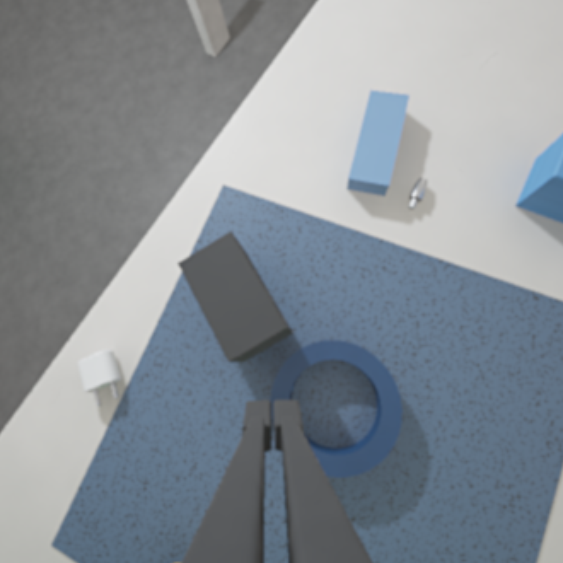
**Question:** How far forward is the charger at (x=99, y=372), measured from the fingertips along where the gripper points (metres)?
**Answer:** 0.207

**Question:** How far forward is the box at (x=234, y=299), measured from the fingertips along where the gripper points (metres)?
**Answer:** 0.165

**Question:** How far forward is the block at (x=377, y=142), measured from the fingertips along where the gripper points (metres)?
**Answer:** 0.232

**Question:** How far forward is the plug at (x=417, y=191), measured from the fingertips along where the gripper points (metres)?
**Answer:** 0.224

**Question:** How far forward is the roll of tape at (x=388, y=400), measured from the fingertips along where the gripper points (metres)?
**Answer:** 0.162

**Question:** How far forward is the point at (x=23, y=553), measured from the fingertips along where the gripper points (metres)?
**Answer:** 0.189

